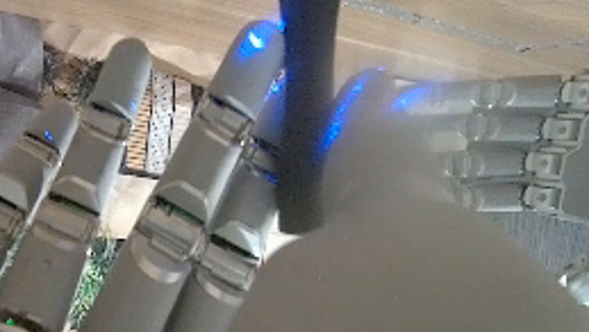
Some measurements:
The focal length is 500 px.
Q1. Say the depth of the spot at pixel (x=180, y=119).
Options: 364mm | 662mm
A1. 662mm

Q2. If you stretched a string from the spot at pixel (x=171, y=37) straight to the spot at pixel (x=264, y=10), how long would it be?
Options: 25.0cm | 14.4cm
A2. 14.4cm

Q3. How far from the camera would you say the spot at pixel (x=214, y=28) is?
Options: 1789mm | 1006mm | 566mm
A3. 566mm

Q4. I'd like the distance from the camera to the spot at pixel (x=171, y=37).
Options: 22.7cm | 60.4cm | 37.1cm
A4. 60.4cm

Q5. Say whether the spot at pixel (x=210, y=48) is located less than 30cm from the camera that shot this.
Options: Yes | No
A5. No

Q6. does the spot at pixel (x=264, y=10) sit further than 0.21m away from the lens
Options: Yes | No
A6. Yes

